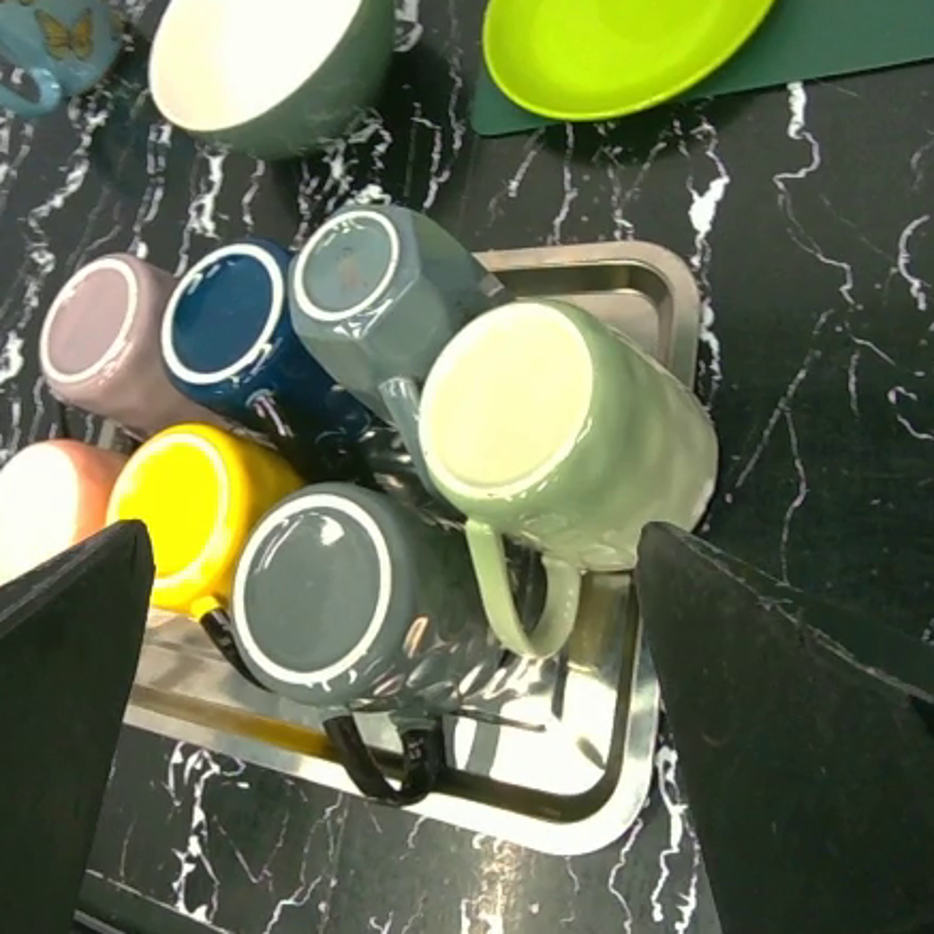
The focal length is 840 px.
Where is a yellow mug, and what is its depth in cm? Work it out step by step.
Position in the image: (201, 484)
Opposite edges: (172, 610), (222, 431)
Size in the image = √((222 - 172)² + (610 - 431)²) = 186 px
Real size ≈ 7.8 cm
Distance from the camera = focal length × real size / size in the image = 840 × 7.8 / 186 = 35.2 cm
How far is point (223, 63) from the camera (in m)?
0.504
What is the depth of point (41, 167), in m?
0.667
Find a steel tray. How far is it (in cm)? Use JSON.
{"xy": [552, 751], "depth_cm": 33.7}
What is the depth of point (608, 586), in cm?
34.6
